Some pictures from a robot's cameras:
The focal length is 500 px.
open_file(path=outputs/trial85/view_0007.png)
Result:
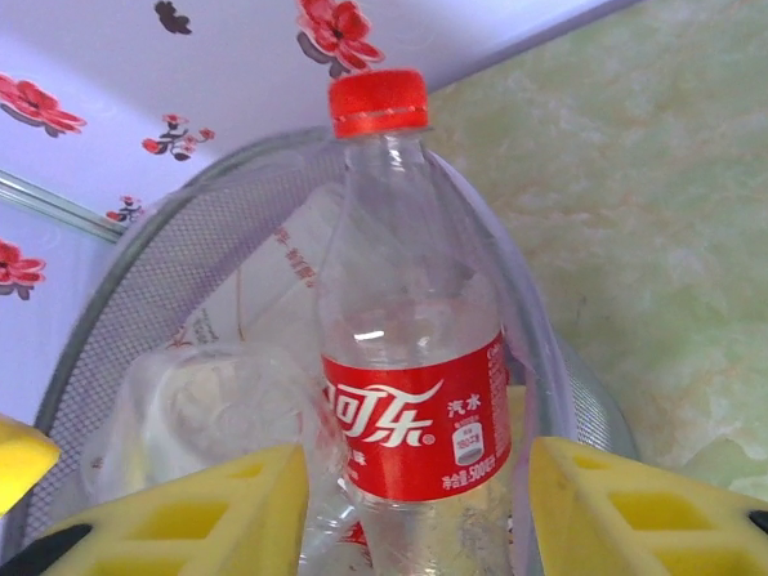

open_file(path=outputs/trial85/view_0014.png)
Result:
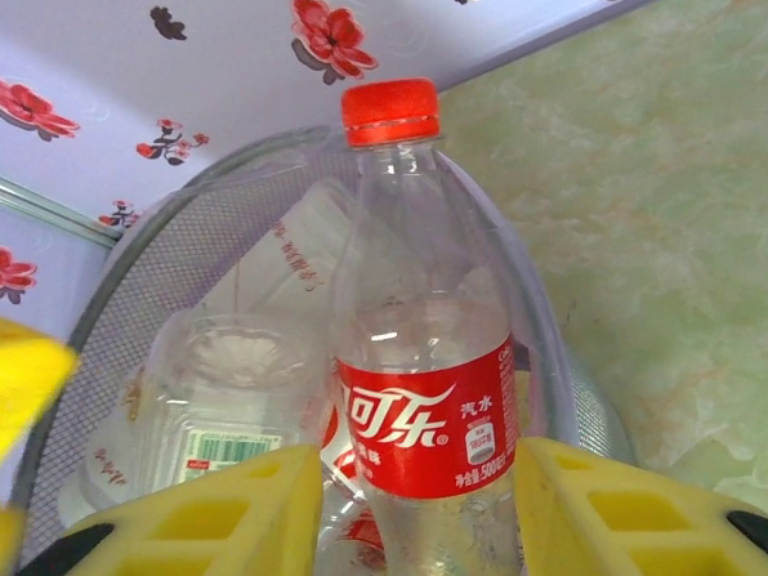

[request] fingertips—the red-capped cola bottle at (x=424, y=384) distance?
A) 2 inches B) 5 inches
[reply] A
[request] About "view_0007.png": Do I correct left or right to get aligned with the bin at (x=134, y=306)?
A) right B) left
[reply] B
